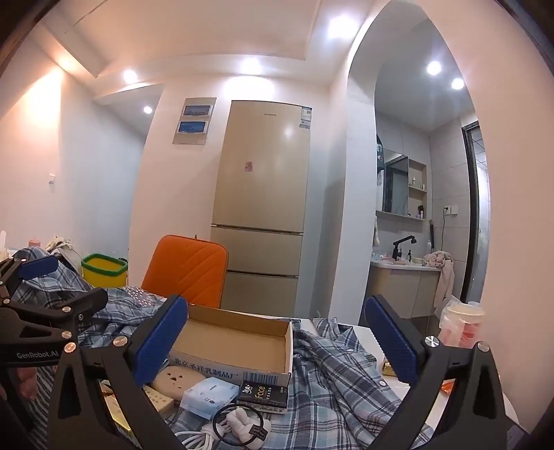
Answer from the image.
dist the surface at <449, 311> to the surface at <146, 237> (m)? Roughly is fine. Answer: ~2.0 m
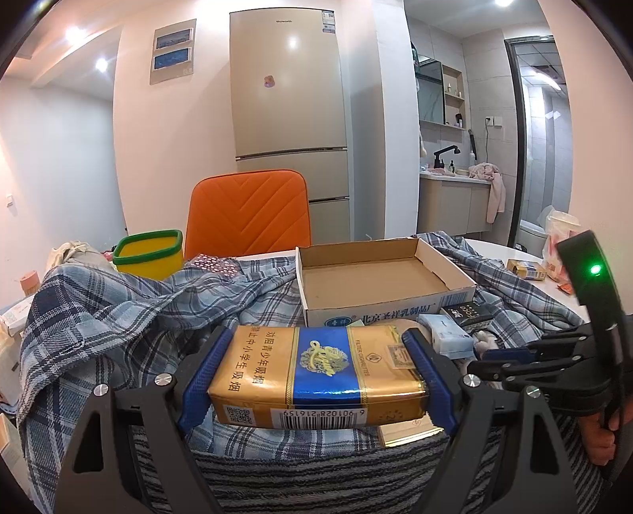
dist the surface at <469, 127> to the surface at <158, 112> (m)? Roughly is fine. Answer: ~2.5 m
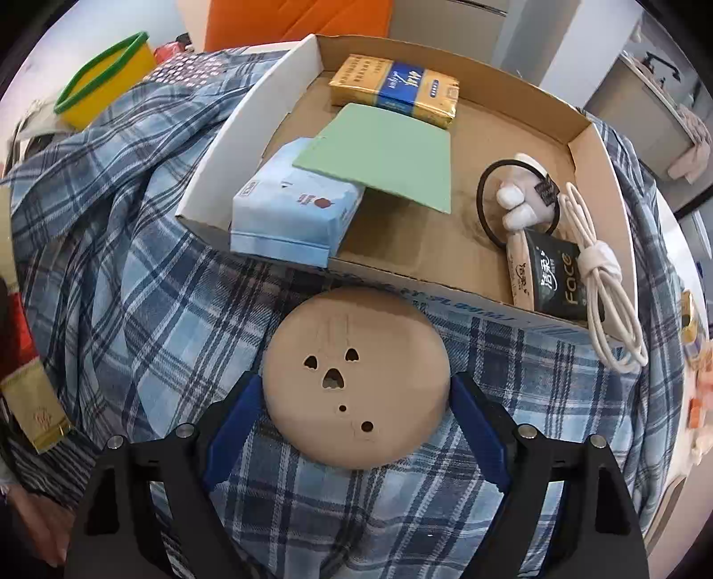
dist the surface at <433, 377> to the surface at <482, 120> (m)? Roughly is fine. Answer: ~0.2 m
